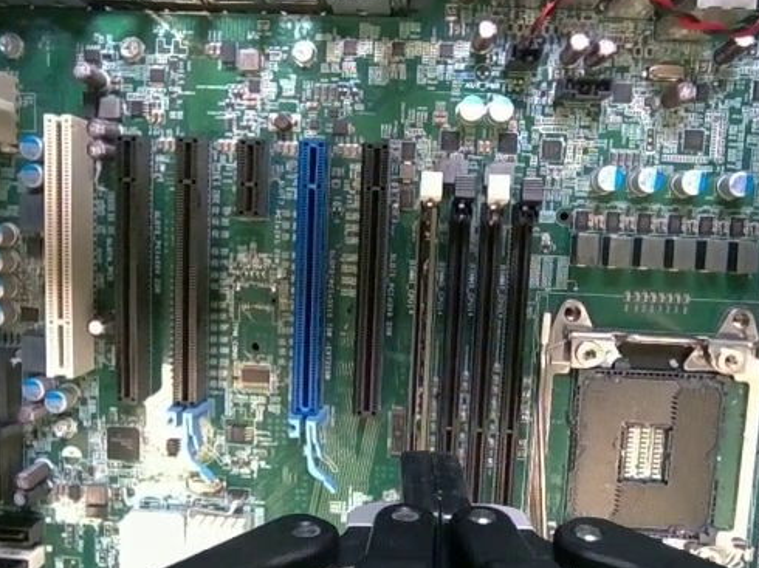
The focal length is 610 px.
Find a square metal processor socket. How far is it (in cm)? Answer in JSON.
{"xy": [648, 446], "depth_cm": 20.5}
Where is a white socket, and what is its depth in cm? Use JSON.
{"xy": [68, 243], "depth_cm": 19.3}
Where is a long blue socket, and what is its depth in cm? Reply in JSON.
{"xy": [312, 274], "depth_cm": 19.9}
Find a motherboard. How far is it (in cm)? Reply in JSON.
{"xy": [259, 73], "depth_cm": 19.9}
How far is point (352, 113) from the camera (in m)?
0.199
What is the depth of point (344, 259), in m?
0.204
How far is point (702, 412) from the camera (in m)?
0.203
